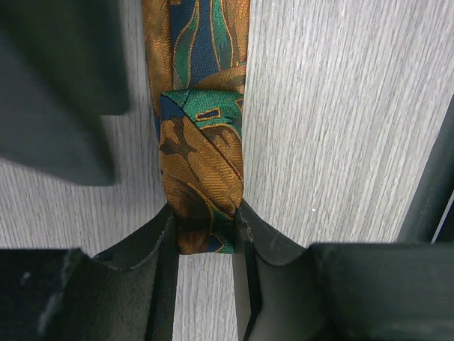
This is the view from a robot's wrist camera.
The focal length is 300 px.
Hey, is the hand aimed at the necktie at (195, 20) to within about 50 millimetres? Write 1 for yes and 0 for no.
0
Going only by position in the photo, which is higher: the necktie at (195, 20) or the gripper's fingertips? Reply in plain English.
In the photo, the necktie at (195, 20) appears higher than the gripper's fingertips.
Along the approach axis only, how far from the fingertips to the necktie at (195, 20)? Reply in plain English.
For the fingertips to be even with the necktie at (195, 20), the arm must advance 30 millimetres.
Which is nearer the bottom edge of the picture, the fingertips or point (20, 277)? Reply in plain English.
Point (20, 277) is nearer the bottom of the picture than the fingertips.
